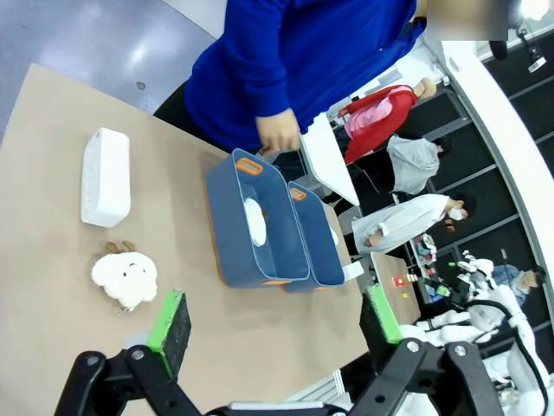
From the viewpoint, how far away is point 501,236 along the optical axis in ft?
11.990

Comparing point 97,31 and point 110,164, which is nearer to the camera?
point 110,164

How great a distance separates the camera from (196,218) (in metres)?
0.597

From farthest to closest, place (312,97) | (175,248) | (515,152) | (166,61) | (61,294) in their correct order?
(515,152), (166,61), (312,97), (175,248), (61,294)

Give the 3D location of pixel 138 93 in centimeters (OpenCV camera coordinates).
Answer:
(-83.5, -76.0, 156.8)

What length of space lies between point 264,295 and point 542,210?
14.154ft

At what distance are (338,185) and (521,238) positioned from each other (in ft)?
11.426

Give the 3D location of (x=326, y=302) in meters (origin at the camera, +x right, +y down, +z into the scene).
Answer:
(0.130, 0.231, 0.904)

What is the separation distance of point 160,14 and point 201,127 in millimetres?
2085

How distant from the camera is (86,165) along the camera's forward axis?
15.82 inches

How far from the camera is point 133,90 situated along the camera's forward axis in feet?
5.070

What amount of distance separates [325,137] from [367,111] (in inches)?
40.02

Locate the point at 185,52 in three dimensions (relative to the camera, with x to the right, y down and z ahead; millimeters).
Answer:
(-779, -1374, 2156)

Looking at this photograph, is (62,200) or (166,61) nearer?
(62,200)

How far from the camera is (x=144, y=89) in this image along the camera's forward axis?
1617mm

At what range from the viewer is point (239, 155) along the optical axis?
2.227 feet

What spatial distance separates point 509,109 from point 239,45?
192.24 inches

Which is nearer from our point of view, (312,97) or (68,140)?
(68,140)

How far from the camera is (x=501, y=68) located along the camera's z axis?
3.672 meters

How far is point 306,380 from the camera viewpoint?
0.662 metres

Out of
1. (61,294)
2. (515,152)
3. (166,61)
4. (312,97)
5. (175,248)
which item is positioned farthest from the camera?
(515,152)

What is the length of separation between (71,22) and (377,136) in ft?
8.423

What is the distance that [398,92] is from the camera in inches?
95.08
